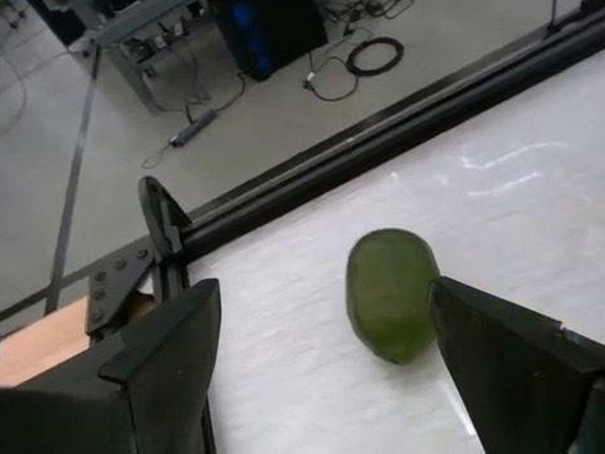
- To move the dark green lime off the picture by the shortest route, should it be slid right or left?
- right
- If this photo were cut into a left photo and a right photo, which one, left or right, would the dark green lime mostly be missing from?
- left
